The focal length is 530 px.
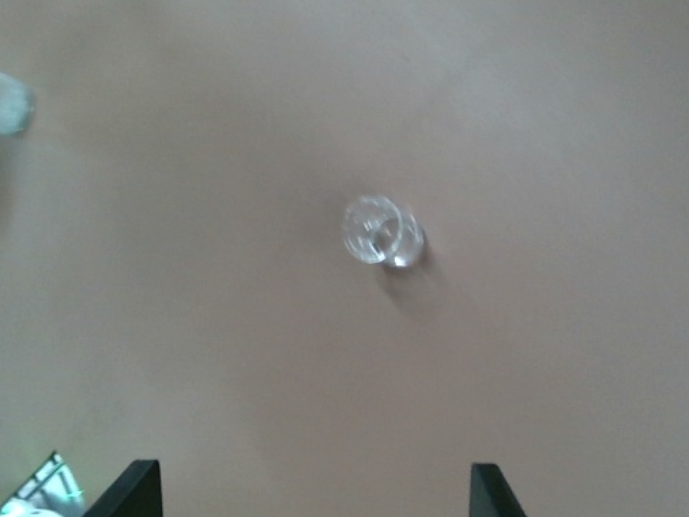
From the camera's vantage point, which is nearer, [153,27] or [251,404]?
[251,404]

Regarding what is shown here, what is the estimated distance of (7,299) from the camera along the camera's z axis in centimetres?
66.5

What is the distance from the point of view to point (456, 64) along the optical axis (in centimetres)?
43.6

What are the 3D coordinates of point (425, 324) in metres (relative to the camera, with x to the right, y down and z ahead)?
(0.065, 0.053, 0.421)

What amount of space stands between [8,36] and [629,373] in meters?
0.837

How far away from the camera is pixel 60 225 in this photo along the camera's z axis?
2.085ft

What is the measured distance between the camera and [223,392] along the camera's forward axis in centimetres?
50.1

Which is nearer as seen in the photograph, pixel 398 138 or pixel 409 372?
pixel 409 372

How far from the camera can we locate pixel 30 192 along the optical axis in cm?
66.7

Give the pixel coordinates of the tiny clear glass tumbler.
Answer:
(381, 231)

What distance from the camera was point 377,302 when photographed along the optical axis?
44.2 centimetres

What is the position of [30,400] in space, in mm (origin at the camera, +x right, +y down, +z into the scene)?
(-376, 171, 626)

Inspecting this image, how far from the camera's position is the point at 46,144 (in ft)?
2.178

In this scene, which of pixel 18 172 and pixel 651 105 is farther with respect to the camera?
pixel 18 172

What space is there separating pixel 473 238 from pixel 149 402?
36.9cm

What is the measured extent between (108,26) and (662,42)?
58.3 centimetres

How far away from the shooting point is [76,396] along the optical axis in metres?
0.592

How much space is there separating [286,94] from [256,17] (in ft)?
0.313
